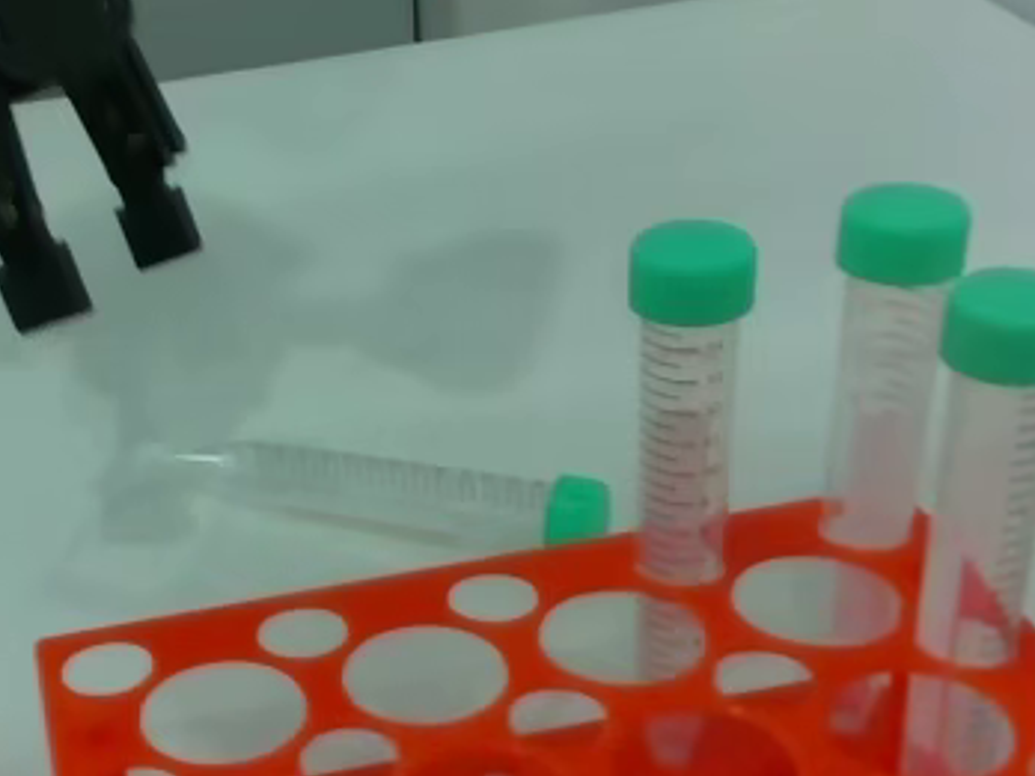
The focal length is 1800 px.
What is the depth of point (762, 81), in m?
0.71
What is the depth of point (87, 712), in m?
0.33
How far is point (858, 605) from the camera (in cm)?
34.1
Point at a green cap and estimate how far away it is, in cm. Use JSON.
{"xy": [694, 266], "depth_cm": 30.5}
